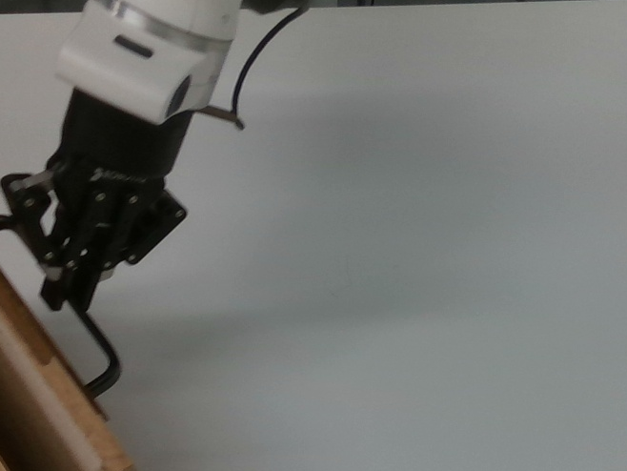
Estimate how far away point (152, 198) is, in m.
0.597
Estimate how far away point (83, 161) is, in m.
0.545
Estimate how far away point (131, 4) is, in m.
0.484
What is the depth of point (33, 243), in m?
0.557
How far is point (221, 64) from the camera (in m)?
0.530
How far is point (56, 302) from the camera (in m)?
0.604
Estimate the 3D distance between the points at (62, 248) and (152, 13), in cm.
18.3
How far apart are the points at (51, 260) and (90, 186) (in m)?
0.060
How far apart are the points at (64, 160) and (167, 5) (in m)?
0.125
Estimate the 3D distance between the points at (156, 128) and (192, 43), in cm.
6.0
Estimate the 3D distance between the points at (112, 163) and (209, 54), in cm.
9.2
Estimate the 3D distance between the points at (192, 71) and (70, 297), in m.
0.216
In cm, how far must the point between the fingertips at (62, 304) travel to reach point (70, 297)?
0.8
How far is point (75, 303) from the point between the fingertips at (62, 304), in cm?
1.0
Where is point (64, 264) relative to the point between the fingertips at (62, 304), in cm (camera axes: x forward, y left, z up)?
-3.8, -1.4, 2.7
